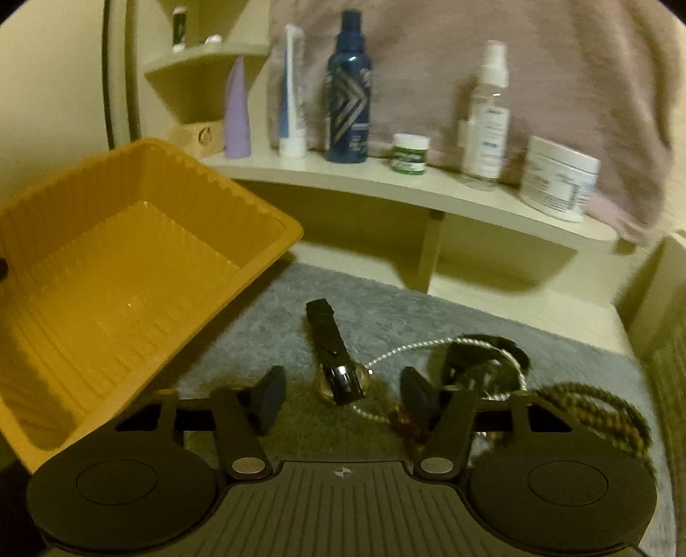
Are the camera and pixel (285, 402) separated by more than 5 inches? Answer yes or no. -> Yes.
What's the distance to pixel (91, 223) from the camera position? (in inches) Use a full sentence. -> The camera is separated from pixel (91, 223) by 9.2 inches.
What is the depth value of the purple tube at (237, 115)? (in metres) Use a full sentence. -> From where the picture was taken, the purple tube at (237, 115) is about 0.277 metres away.
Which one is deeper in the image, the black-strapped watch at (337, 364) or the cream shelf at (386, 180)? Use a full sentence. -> Given the cream shelf at (386, 180) and the black-strapped watch at (337, 364), the farther one from the lens is the cream shelf.
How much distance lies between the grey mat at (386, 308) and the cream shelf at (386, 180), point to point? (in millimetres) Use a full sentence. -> The straight-line distance between the grey mat at (386, 308) and the cream shelf at (386, 180) is 102 millimetres.
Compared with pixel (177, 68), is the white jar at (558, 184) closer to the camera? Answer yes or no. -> Yes.
